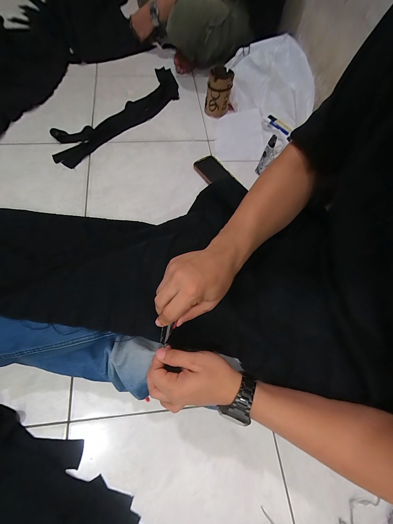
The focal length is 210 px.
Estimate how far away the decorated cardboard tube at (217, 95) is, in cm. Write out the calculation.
Opposite edges: (223, 65), (215, 117)
Physical span ≈ 18.8 cm
Apparent span = √((223 - 215)² + (117 - 65)²) = 53 px
Distance from the camera = focal length × physical span / apparent span = 210 × 18.8 / 53 = 74.5 cm
